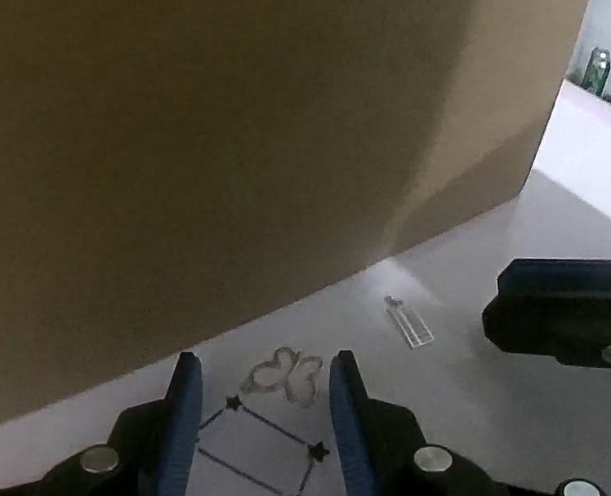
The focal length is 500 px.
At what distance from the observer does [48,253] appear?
0.09 metres

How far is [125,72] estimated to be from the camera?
2.82 inches

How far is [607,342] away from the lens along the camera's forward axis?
0.09 metres

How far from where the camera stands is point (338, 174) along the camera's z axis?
0.385 ft

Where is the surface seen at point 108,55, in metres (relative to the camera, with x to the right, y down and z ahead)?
(-0.029, -0.029, 0.068)

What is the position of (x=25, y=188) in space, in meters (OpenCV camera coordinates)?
(-0.047, -0.010, 0.075)

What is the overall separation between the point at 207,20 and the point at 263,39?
1.2cm

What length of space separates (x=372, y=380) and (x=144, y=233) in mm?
70

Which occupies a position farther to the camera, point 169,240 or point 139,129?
point 169,240

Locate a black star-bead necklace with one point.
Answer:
(299, 481)

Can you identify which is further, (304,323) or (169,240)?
(304,323)

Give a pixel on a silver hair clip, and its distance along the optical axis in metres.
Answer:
(409, 323), 0.143 metres

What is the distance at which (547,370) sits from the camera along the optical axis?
5.22 inches

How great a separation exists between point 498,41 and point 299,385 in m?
0.10

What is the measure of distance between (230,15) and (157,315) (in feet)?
0.23

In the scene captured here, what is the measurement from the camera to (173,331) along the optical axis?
0.12m

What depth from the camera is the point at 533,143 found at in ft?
0.55

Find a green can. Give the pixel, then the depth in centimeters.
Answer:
(599, 68), 129.1 centimeters

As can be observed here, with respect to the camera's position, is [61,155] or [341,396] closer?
[61,155]

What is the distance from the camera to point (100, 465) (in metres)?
0.07
